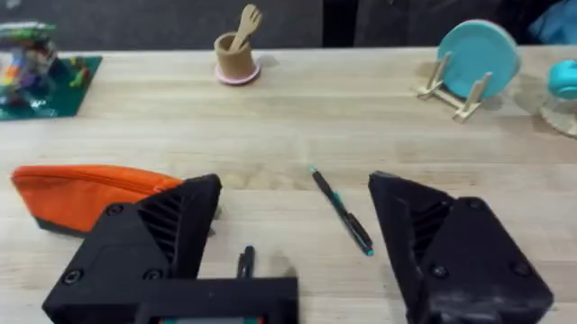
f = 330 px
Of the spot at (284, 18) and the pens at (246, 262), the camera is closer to the pens at (246, 262).
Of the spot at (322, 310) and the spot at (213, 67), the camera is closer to the spot at (322, 310).
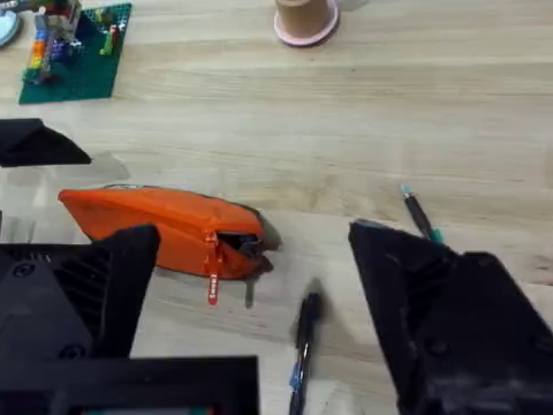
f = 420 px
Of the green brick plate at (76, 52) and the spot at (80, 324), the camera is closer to the spot at (80, 324).
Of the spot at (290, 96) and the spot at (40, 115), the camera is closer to the spot at (290, 96).
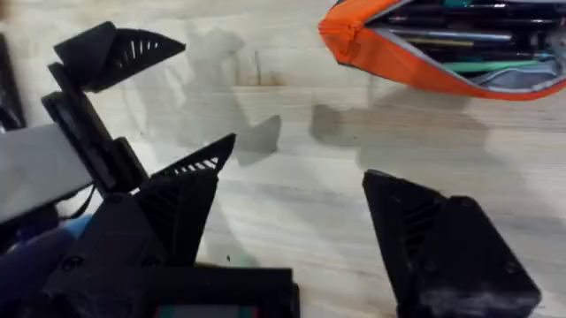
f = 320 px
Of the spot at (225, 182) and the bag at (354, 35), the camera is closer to the bag at (354, 35).
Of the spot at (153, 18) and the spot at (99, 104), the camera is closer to the spot at (153, 18).
